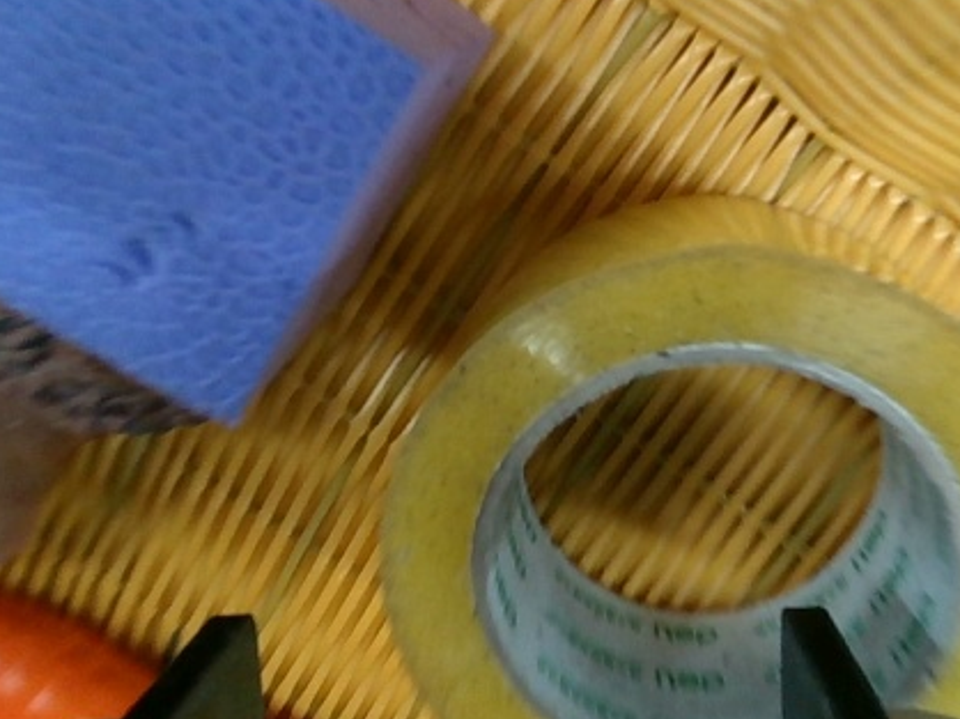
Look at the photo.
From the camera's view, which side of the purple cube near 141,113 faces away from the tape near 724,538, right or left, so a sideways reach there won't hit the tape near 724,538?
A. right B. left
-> B.
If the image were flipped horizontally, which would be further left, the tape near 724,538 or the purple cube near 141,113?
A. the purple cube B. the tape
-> B.
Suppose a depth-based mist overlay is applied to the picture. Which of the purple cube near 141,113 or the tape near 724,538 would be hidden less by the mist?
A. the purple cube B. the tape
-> A.
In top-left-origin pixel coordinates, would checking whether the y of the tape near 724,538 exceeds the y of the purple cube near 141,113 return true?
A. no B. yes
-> B.
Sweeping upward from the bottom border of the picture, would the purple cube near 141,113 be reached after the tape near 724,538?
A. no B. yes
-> B.
